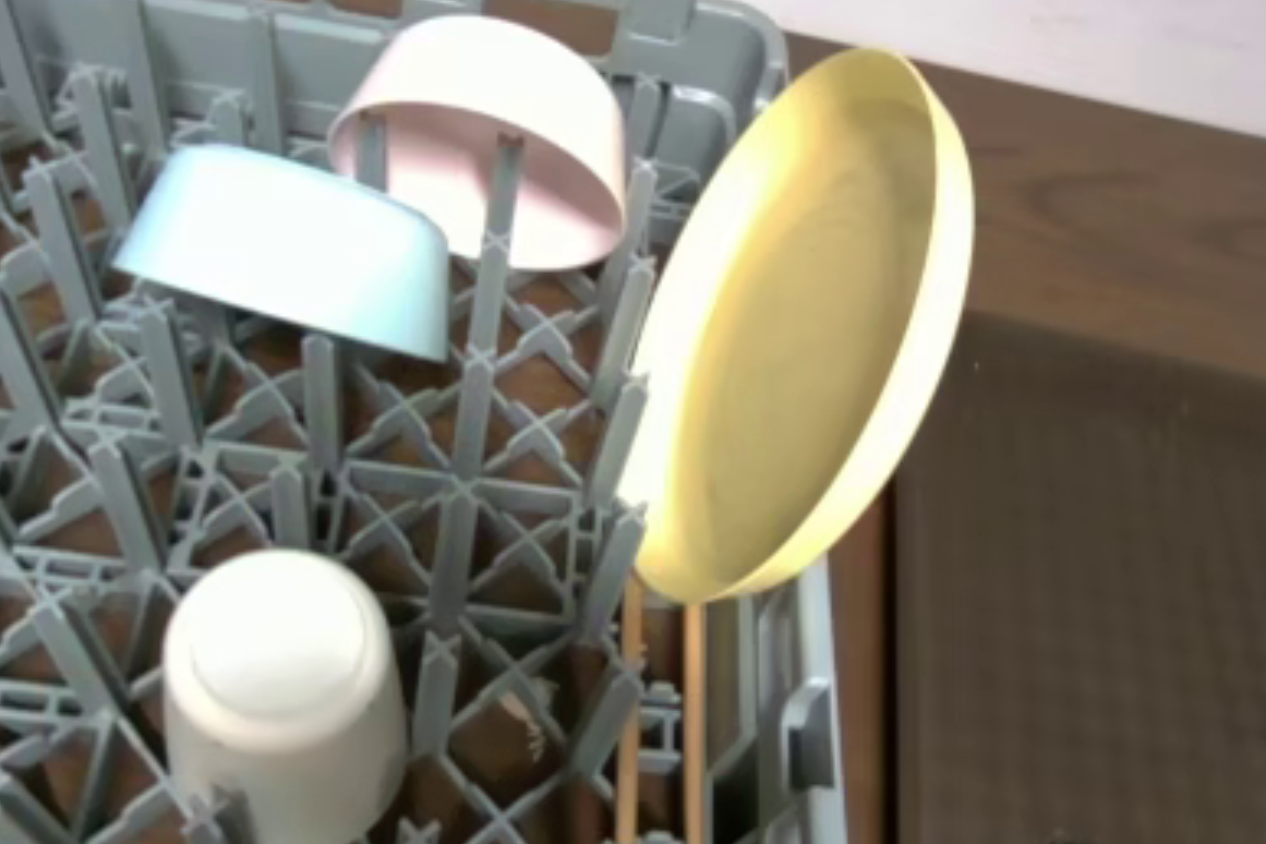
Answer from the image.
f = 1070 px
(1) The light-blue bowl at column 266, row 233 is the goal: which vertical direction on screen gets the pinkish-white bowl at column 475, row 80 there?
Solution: down
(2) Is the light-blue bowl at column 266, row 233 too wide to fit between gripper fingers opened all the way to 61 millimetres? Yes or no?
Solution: no
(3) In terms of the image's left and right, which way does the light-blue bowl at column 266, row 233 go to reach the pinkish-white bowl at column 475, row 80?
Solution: right
